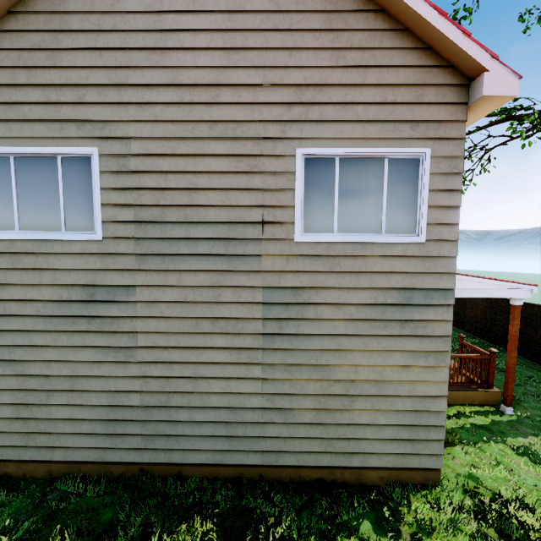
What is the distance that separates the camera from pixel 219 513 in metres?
4.00

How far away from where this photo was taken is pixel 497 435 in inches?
227

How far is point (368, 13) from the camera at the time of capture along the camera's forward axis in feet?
12.7

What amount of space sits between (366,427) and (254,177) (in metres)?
4.39

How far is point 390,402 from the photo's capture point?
14.4 feet

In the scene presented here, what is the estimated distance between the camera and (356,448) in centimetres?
447

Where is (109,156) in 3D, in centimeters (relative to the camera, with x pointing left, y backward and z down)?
(246, -412, -173)

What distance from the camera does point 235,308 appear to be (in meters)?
4.30

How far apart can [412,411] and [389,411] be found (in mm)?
370

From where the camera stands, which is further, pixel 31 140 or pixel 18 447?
pixel 18 447

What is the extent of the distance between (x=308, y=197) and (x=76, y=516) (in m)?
5.87

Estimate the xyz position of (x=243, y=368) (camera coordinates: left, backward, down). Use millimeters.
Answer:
(445, -4383, 1582)

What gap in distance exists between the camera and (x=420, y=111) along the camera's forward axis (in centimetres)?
399

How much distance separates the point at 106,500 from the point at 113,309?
2979 millimetres

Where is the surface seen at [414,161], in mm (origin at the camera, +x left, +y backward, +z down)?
(-2187, -4105, -1661)

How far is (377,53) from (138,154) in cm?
382

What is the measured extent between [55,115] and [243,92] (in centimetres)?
285

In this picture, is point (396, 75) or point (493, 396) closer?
point (396, 75)

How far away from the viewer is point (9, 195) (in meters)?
4.25

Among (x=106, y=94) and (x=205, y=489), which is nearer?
(x=106, y=94)

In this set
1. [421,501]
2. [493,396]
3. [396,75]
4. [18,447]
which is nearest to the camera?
[396,75]

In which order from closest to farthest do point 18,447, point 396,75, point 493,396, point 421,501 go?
point 396,75, point 421,501, point 18,447, point 493,396

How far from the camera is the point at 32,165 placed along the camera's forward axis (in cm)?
420
